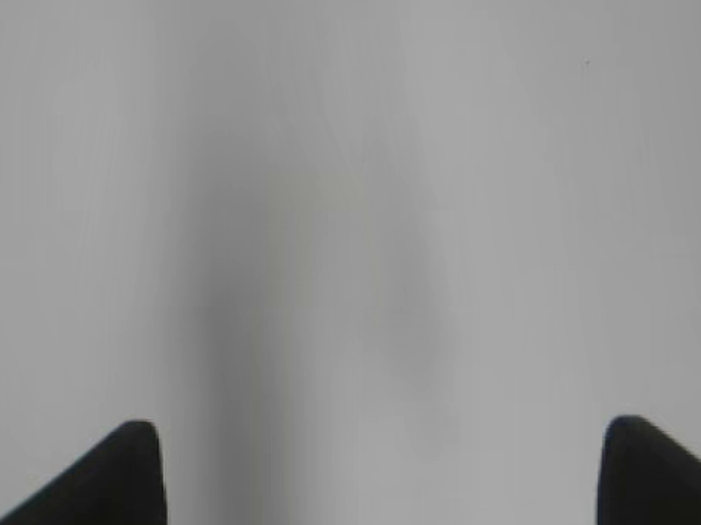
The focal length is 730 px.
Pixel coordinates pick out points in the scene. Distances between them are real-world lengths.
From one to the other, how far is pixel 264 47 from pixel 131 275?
0.519 feet

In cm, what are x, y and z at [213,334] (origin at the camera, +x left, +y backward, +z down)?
(7.9, -42.7, 4.2)

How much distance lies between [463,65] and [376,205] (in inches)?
3.88

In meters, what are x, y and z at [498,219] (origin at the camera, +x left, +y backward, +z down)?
(-0.085, -0.422, -0.025)

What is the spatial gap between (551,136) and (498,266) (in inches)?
3.25

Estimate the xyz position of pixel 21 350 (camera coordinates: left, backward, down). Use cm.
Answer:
(19.1, -43.4, 5.1)

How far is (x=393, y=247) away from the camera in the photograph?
0.425m

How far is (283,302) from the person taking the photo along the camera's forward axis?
1.397 ft

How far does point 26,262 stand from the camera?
1.447 ft

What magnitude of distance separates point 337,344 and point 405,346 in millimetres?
38

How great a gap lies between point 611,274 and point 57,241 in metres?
0.322

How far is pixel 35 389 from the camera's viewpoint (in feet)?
1.413

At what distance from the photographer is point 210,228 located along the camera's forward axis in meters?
0.435

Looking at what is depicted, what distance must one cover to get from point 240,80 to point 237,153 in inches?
1.78

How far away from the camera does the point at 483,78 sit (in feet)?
1.421

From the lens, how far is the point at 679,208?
41.5cm

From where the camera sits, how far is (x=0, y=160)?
450 mm

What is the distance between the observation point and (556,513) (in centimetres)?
40.0
